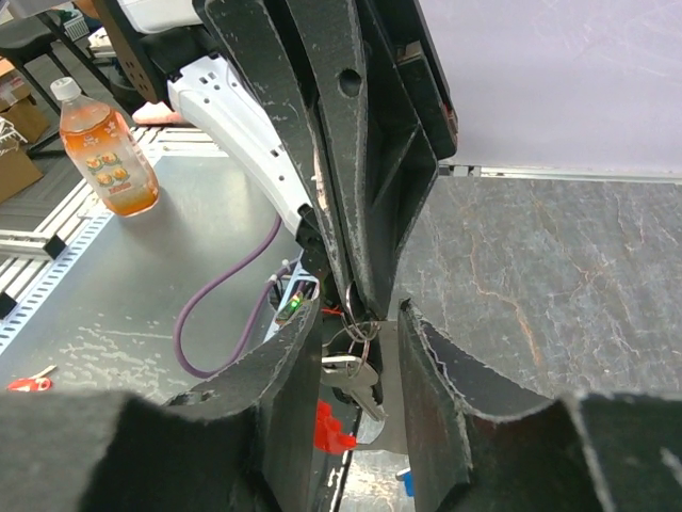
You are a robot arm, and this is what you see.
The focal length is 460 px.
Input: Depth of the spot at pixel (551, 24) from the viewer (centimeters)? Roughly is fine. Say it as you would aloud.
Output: fifty-five centimetres
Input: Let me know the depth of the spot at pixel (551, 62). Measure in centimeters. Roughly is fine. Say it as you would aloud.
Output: fifty-nine centimetres
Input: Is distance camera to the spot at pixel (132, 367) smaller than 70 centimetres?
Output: yep
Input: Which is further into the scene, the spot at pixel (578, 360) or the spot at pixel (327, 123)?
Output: the spot at pixel (578, 360)
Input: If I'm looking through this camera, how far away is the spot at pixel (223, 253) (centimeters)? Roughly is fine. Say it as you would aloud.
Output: sixty-four centimetres
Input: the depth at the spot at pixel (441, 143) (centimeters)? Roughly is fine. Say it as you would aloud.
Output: twenty centimetres
